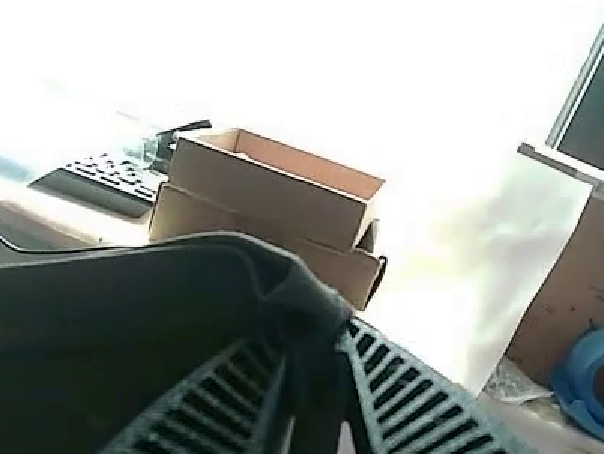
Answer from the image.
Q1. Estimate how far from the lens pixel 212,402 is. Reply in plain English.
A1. The camera is 4.1 inches from pixel 212,402.

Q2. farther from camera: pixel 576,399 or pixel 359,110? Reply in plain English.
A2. I think pixel 359,110.

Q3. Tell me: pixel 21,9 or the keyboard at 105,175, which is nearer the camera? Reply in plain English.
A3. The keyboard at 105,175 is in front.

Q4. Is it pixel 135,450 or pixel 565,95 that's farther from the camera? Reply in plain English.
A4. It would be pixel 565,95.

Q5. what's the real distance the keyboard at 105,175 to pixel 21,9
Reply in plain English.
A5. Roughly 19.2 inches in a straight line.

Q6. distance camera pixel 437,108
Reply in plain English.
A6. That's 41.7 inches.

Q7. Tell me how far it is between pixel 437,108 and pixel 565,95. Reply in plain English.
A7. Straight line: 8.0 inches.

